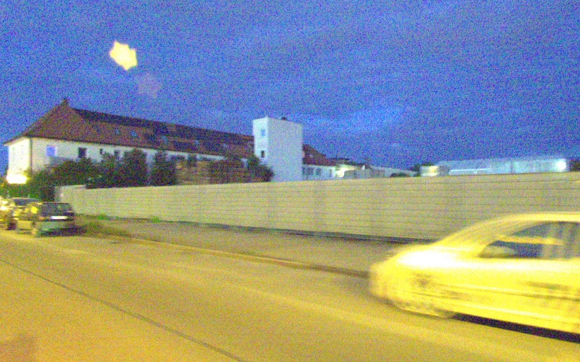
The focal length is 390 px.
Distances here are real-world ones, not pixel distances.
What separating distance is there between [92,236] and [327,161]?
6443 centimetres

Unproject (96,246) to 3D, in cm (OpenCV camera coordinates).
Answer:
(-695, 228, 1411)

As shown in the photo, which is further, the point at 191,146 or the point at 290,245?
the point at 191,146

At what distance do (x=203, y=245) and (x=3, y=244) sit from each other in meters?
7.52

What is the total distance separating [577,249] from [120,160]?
49.7 m

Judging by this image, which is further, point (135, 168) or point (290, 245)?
point (135, 168)

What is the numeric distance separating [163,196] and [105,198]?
24.8 feet

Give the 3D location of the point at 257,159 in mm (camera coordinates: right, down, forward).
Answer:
(-4887, -3107, 59089)

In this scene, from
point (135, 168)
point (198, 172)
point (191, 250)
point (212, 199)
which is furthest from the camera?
point (135, 168)

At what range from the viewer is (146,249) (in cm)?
1316

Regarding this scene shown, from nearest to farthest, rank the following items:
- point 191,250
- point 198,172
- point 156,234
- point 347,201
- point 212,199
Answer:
point 191,250, point 347,201, point 156,234, point 212,199, point 198,172

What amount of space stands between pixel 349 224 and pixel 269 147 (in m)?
48.9

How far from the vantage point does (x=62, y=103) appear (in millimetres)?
46515

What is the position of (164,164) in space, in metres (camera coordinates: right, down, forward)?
(-15.63, -2.00, 49.06)

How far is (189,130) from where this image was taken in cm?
5887

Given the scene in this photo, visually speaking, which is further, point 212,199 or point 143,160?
point 143,160

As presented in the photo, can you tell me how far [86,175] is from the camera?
1667 inches

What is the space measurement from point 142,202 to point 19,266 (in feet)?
48.2

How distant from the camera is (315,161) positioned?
7561 cm

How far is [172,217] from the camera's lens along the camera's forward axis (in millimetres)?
21219

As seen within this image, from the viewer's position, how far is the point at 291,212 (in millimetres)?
15344

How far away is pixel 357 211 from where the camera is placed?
43.3 ft

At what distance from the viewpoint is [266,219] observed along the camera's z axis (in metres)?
16.2
